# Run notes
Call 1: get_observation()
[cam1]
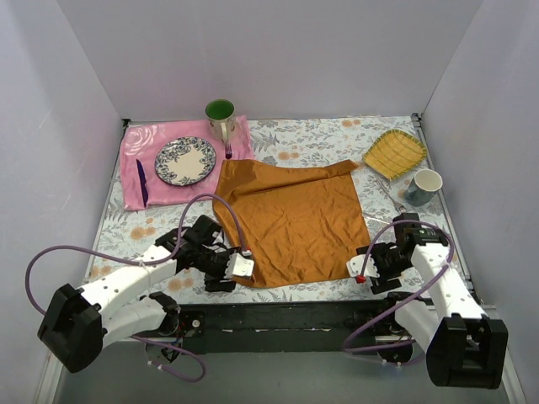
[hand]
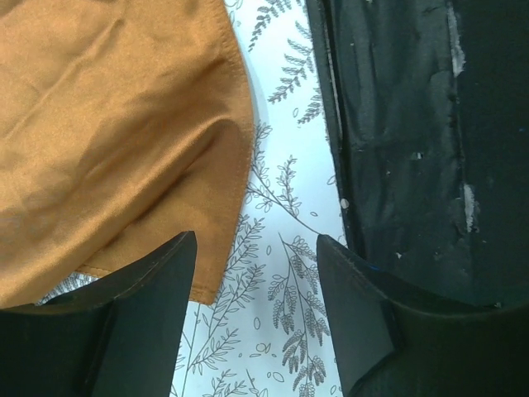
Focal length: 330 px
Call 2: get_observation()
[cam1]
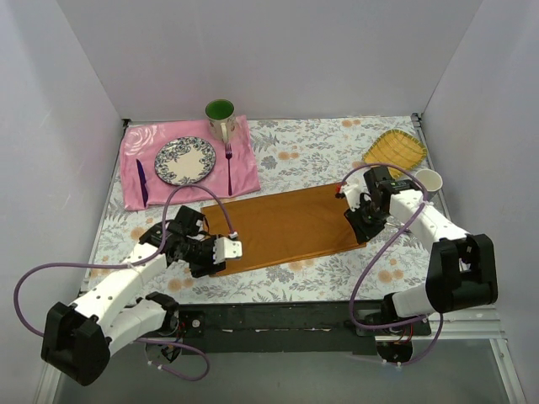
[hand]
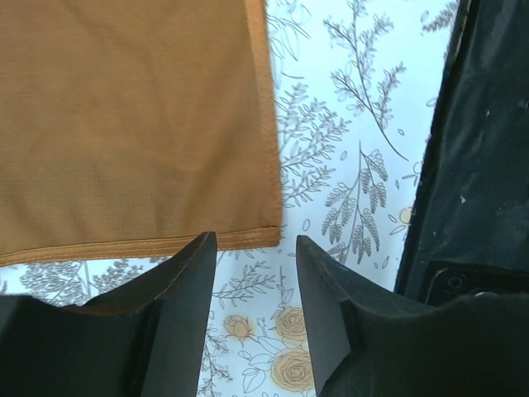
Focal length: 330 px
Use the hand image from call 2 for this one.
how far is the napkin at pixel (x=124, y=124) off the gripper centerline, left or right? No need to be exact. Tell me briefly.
Estimate: 3 inches to the left.

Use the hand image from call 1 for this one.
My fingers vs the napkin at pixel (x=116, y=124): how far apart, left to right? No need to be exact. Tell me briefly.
Maybe 3 inches to the left.

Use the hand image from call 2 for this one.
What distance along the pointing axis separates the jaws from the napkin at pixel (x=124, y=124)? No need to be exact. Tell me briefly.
3 inches or so.

